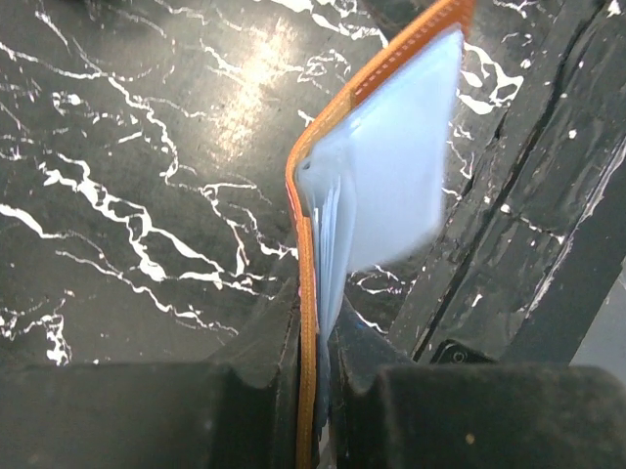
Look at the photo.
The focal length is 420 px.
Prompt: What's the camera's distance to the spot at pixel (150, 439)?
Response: 3.0 centimeters

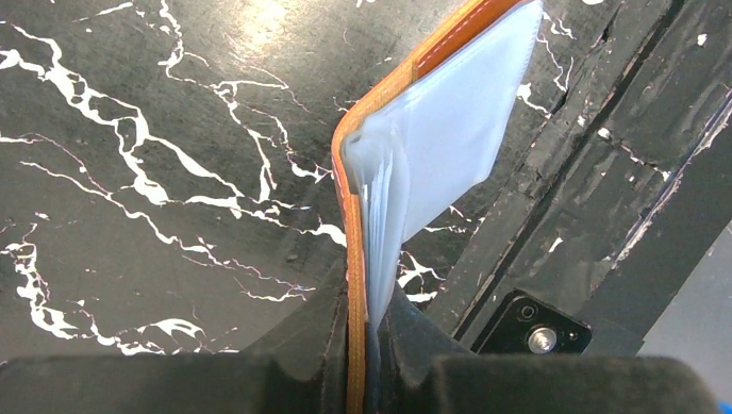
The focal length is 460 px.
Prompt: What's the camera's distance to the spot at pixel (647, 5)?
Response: 26.9 centimeters

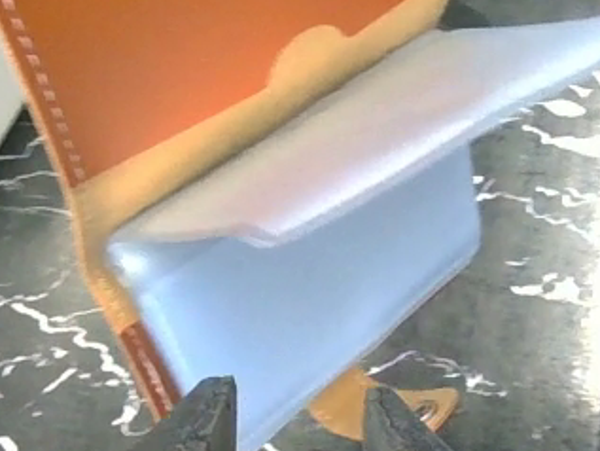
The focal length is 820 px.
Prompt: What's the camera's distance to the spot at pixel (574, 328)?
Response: 34.0 centimeters

